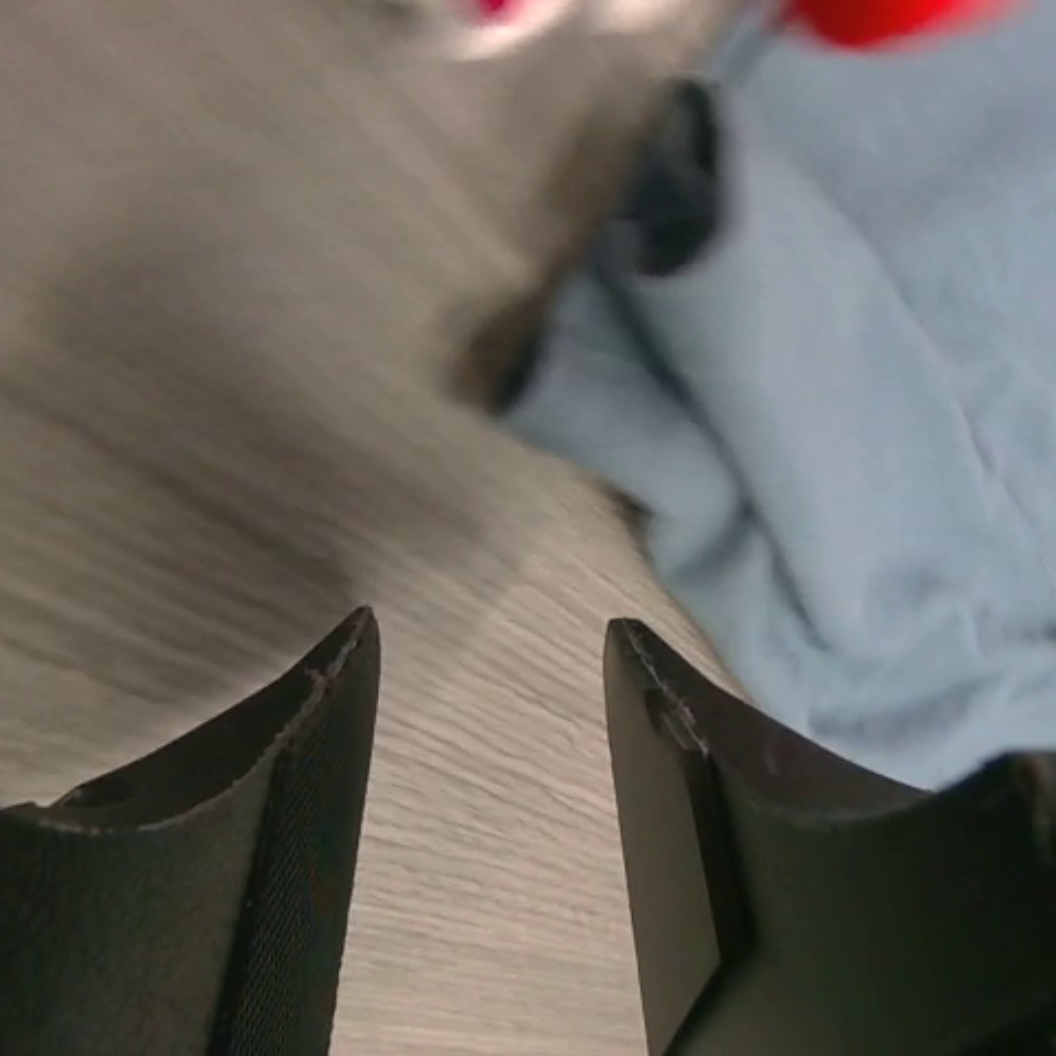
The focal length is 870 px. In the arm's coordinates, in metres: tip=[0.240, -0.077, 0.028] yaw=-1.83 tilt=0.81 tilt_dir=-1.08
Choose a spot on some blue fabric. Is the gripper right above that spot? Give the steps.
Blue fabric: pixel (907, 419)
Going straight down, the gripper lands at: (432, 598)
Error right in the picture ≈ 0.129 m
Error up in the picture ≈ 0.021 m
Picture right, in the arm's axes = (cos(yaw), sin(yaw)) = (cos(-1.83), sin(-1.83)) = (-0.256, -0.967)
Picture up, in the arm's axes = (-sin(yaw), cos(yaw)) = (0.967, -0.256)
Move = error right · picture right + error up · picture up = 0.129 · (-0.256, -0.967) + 0.021 · (0.967, -0.256) = (-0.013, -0.130) m
Target = tip + move = (0.240, -0.077) + (-0.013, -0.130) = (0.227, -0.207) m
Length of the move = √((-0.013)² + (-0.130)²) = 0.131 m
Lined up (within 0.02 m)? 0.131 ≥ 0.02, so no
